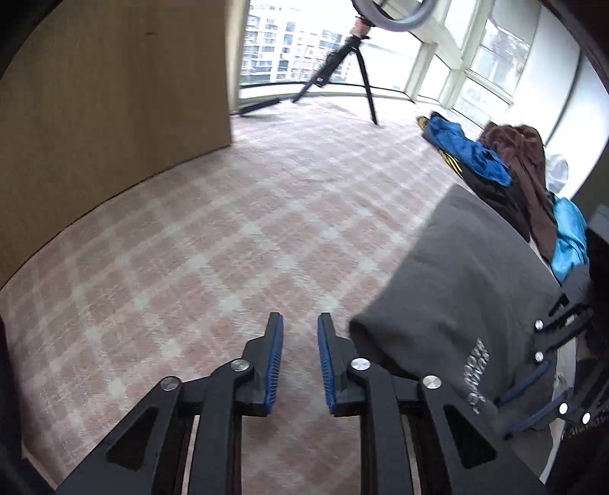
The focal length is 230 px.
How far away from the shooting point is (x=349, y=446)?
9.2 centimetres

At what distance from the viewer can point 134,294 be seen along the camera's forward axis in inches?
4.74

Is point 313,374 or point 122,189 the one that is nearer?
point 313,374

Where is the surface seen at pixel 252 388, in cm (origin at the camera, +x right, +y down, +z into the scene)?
(-1.6, 4.3, 6.7)

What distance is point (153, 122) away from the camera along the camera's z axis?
162 mm

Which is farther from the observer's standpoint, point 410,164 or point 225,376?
point 410,164

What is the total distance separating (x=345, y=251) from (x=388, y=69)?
797 mm

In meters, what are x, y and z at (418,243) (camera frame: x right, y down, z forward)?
(0.081, -0.009, 0.147)

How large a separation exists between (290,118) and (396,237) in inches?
9.63

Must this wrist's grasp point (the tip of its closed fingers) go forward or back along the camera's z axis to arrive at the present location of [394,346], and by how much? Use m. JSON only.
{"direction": "back", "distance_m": 0.031}

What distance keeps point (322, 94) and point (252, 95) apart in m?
0.179

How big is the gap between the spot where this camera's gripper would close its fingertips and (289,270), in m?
0.034

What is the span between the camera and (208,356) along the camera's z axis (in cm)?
11.0

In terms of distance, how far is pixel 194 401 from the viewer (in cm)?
6.0

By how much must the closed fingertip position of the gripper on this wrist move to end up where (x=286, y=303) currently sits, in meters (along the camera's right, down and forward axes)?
(-0.008, -0.007, 0.008)

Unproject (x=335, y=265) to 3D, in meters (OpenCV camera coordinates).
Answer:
(0.024, 0.007, 0.161)

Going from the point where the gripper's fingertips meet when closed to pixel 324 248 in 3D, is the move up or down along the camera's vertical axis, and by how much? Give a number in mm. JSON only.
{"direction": "up", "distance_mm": 41}

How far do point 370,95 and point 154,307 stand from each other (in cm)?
44.3

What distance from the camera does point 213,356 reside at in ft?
0.365

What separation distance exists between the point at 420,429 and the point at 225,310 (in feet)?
0.374

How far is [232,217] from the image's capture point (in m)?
0.171

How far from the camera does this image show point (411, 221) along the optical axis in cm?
20.9

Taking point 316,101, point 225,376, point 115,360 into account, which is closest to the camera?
point 225,376

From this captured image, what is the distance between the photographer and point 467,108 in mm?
1032

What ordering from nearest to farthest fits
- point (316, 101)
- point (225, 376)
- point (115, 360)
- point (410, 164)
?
1. point (225, 376)
2. point (115, 360)
3. point (410, 164)
4. point (316, 101)

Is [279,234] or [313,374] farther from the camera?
[279,234]

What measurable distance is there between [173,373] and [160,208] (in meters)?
0.130
